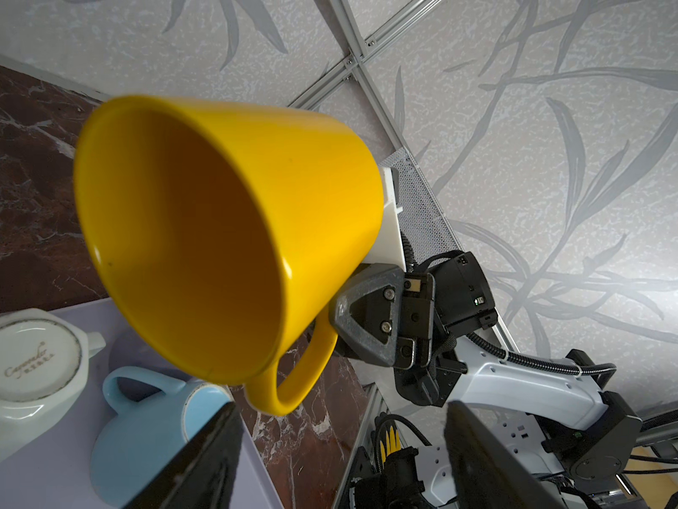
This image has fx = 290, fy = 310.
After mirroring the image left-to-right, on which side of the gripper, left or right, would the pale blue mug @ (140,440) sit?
right
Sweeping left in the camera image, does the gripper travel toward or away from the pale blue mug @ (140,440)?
toward
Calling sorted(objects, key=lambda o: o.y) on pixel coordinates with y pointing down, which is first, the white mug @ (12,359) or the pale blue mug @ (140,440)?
the white mug
